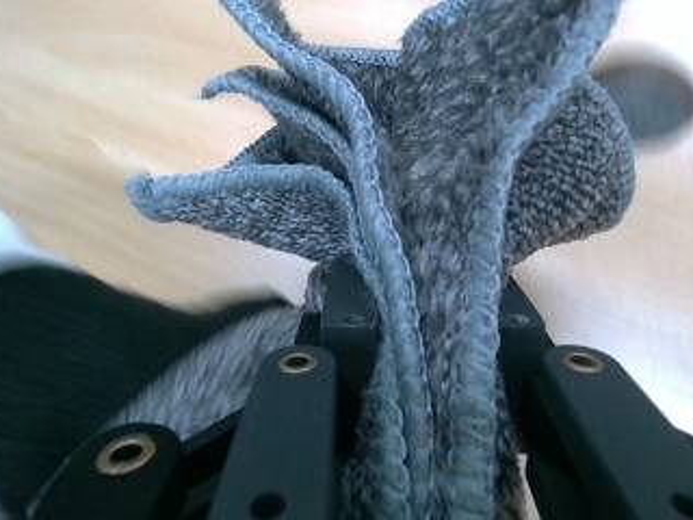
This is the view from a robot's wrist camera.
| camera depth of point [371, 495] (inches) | 3 |
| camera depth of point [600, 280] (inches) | 6 |
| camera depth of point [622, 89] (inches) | 7 |
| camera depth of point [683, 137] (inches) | 7 |
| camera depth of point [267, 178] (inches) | 4 |
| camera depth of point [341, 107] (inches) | 4 |
